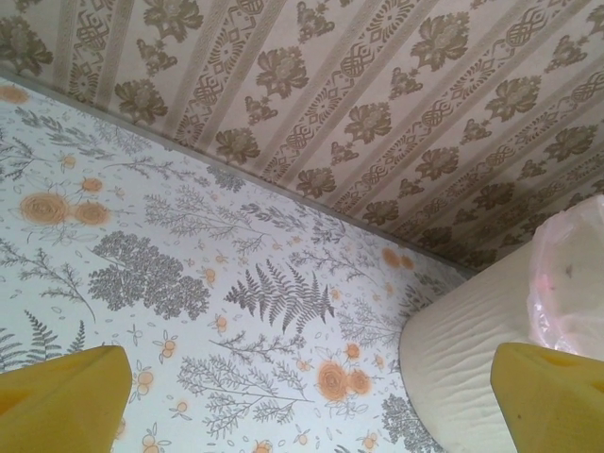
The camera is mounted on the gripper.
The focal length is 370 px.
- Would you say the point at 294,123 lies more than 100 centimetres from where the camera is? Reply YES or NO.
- NO
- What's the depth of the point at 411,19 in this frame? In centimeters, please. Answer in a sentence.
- That's 41.4 centimetres.
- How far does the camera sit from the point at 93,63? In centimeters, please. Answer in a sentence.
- It's roughly 45.0 centimetres from the lens.
